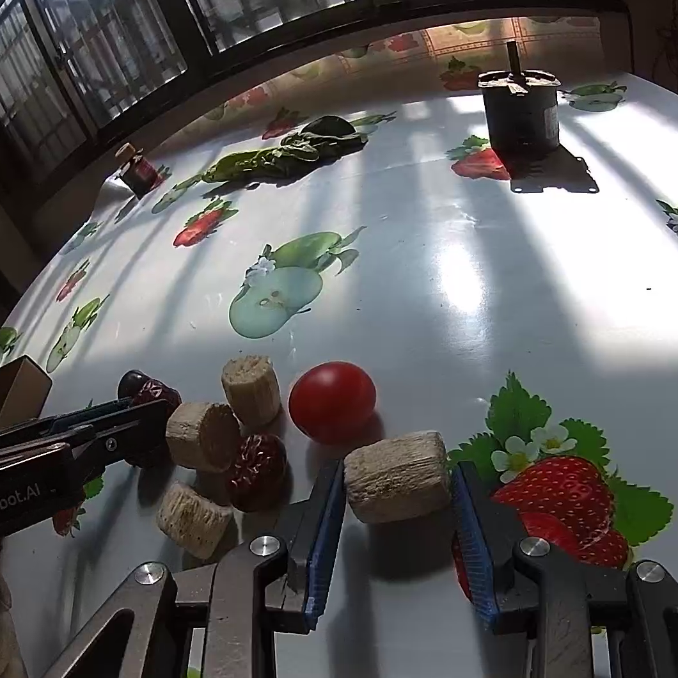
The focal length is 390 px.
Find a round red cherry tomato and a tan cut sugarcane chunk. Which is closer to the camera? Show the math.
Round red cherry tomato: pixel (332, 402), depth ≈ 13.3 cm
Tan cut sugarcane chunk: pixel (398, 476), depth ≈ 11.1 cm
Depths: 11.1 < 13.3
Answer: tan cut sugarcane chunk
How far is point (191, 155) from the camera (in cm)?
53.8
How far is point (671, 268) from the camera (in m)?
0.156
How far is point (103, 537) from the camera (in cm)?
14.7
